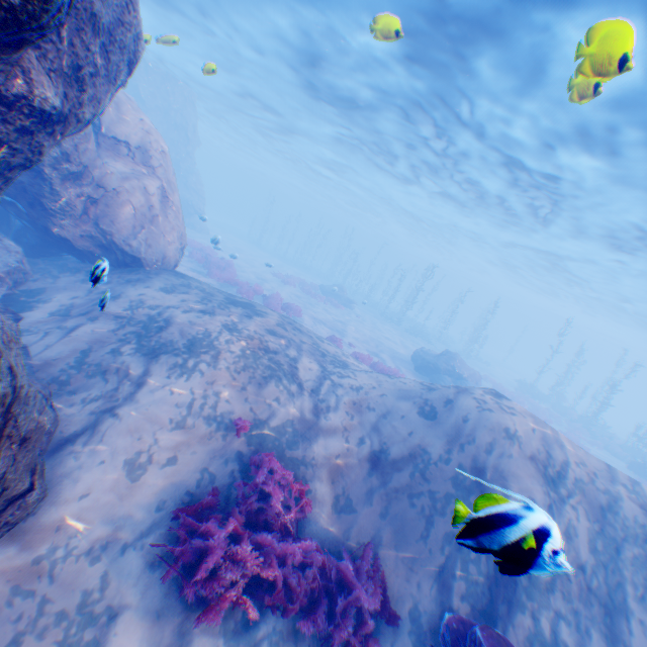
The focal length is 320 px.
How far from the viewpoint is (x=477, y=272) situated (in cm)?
6347

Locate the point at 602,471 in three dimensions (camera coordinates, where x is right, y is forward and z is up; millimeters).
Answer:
(5663, 6578, -3012)

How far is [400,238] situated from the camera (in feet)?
224

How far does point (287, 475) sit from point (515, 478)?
13.9ft

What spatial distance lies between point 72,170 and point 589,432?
38504mm

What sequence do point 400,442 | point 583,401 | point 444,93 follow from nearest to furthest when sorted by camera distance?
point 400,442 < point 444,93 < point 583,401

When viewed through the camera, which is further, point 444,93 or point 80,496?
point 444,93

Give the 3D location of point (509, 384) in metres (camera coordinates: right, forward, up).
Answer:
(19.96, 34.81, -6.58)

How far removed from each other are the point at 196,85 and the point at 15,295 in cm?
3189

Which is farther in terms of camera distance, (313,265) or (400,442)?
(313,265)

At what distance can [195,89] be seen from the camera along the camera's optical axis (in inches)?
1271

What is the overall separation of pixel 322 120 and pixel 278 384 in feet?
77.3

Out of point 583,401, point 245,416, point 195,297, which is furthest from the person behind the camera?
point 583,401

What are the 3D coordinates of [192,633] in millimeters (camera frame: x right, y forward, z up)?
(-1572, 3885, -3721)

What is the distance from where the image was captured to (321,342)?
11633 mm

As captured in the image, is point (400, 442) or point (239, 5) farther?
point (239, 5)

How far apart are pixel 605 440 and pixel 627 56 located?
33.9 metres

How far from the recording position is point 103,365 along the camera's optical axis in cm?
624

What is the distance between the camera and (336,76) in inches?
667

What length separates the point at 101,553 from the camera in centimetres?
407

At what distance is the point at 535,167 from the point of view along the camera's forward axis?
16.3 meters

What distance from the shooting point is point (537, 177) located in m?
17.2

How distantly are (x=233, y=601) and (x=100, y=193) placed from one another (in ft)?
32.7
